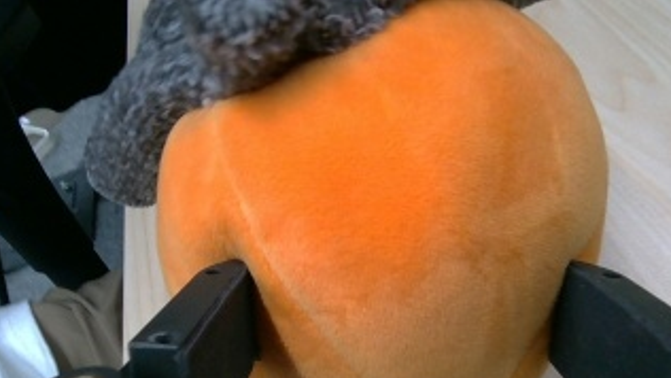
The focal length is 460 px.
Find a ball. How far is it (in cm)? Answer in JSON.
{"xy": [387, 221], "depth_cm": 7.6}
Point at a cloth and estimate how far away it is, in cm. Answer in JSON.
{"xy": [228, 52], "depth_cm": 9.0}
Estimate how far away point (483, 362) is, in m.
0.084
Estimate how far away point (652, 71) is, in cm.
21.1
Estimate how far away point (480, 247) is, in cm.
7.7
